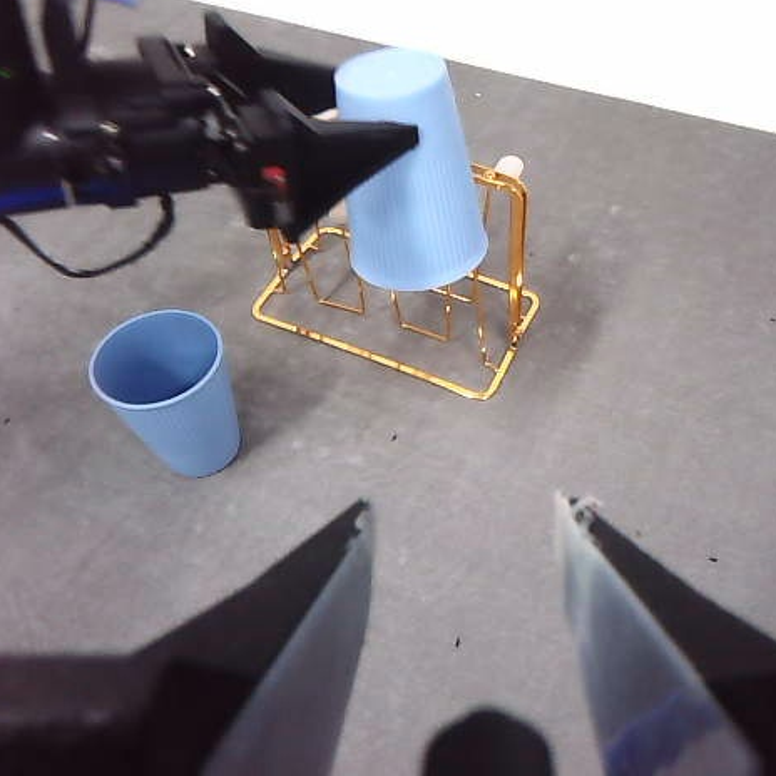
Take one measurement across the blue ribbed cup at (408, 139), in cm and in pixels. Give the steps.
Physical size: about 13.4 cm
Edges: (400, 49), (423, 289)
Apparent size = sqrt((423 - 400)^2 + (289 - 49)^2) = 241 px
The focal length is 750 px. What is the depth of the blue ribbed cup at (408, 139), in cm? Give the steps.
Depth = focal length * physical size / apparent size = 750 * 13.4 / 241 = 41.7 cm
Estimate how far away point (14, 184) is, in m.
0.324
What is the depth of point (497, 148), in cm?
79.8
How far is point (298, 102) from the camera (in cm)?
40.2
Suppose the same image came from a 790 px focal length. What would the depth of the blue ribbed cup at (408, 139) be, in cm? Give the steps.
Depth = focal length * physical size / apparent size = 790 * 13.4 / 241 = 43.9 cm
